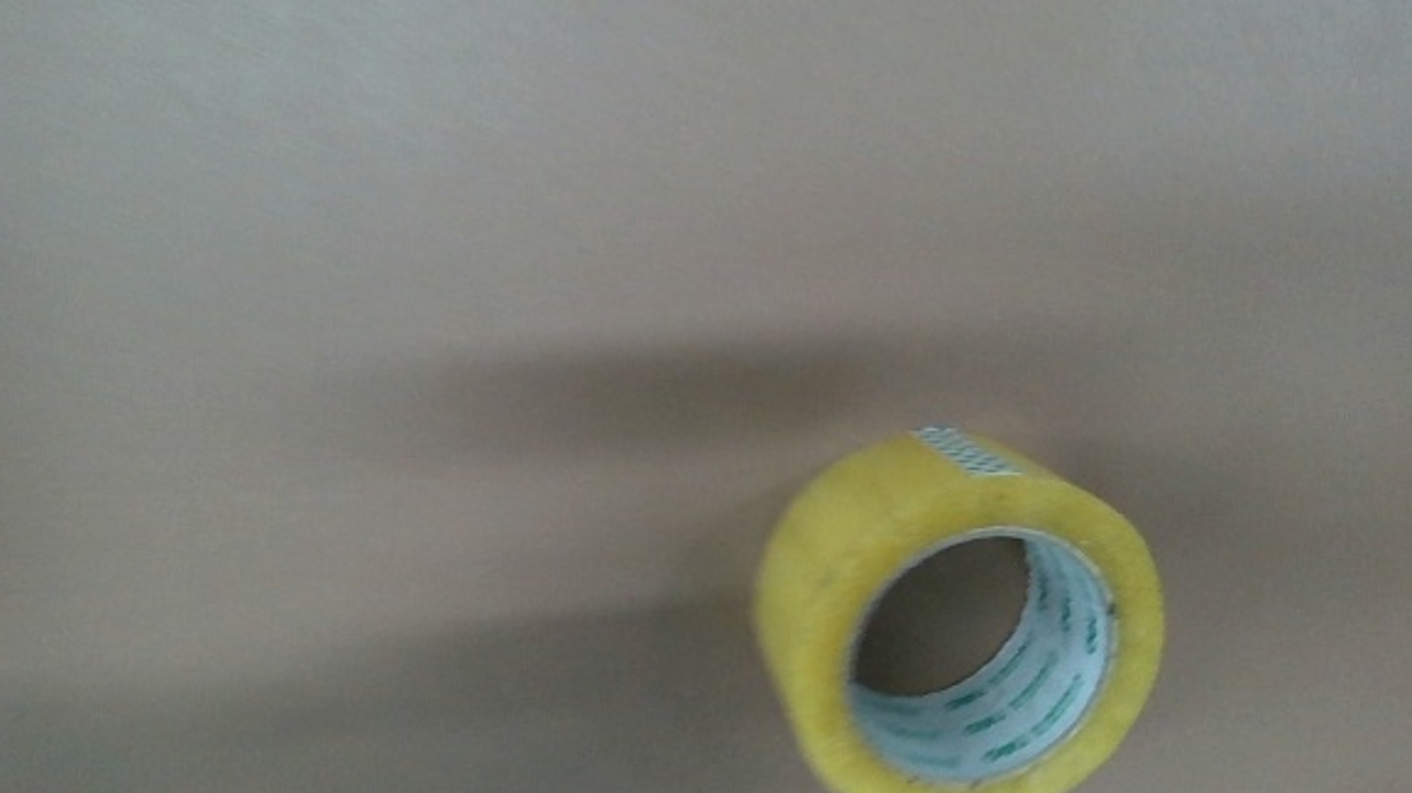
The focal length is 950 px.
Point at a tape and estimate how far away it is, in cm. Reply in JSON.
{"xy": [982, 750], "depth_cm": 28.1}
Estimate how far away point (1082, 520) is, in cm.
24.7
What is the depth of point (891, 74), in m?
0.265
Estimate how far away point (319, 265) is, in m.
0.259
